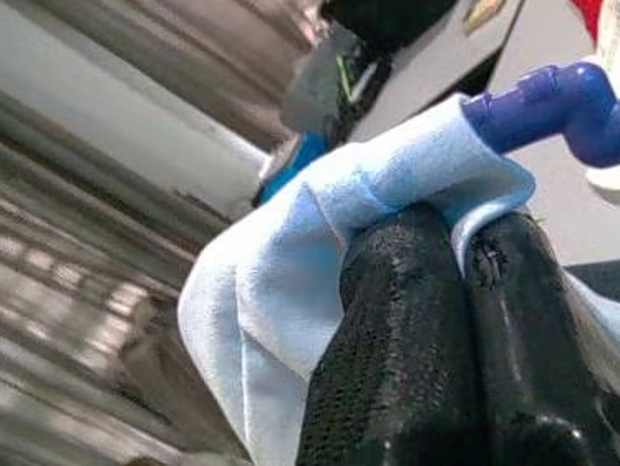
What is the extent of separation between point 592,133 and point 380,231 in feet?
0.097

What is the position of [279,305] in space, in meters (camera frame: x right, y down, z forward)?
(-0.004, 0.011, 0.103)

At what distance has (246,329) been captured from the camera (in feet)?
0.355

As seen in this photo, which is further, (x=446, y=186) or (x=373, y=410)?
(x=446, y=186)

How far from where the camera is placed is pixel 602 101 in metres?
0.079

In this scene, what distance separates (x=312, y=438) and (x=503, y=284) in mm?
25

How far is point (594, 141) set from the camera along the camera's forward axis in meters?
0.080

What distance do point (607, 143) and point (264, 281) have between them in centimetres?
5.3

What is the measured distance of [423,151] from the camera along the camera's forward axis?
84 mm

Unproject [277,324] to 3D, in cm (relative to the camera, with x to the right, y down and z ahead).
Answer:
(-0.4, 1.4, 10.3)

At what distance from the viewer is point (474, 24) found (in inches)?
41.45

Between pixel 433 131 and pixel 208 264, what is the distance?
0.168 feet

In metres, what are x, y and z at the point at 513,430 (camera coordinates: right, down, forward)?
(0.017, 0.017, 0.057)

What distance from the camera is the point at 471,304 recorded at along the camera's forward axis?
0.074 metres

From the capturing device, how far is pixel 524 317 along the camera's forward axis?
2.53 inches

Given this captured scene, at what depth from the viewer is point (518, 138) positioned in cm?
8.2

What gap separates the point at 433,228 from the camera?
85mm
